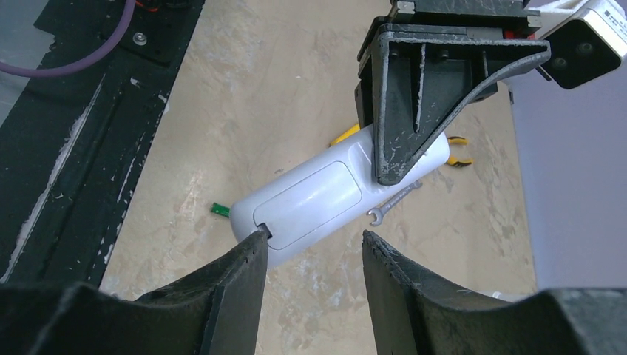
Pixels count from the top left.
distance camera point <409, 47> About 17.9 centimetres
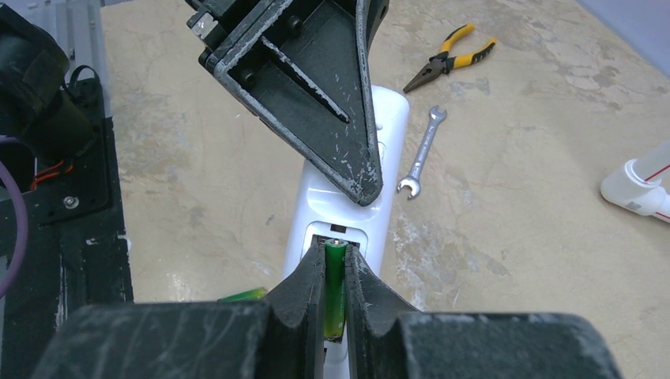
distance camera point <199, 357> About 3.1 centimetres
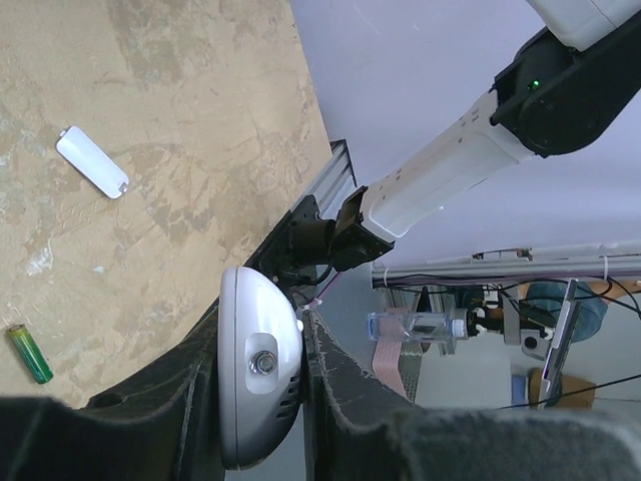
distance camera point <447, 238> About 88.9 centimetres
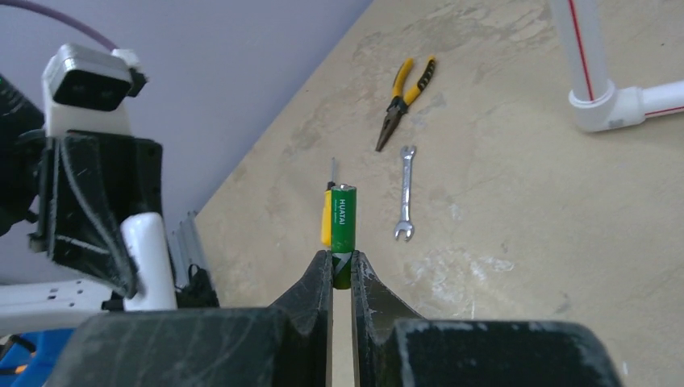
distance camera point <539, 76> About 40.0 centimetres
